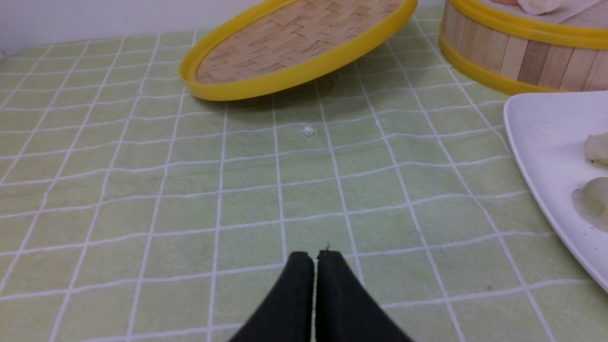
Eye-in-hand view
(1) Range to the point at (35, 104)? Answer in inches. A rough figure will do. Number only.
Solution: 19
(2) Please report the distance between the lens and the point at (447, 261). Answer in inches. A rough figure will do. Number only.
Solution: 11
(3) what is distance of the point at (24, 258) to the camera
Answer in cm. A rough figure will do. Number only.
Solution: 31
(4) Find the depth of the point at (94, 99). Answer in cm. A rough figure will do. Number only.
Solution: 47
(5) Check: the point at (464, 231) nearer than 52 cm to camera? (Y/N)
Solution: Y
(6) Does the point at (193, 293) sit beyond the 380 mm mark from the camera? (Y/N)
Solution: N
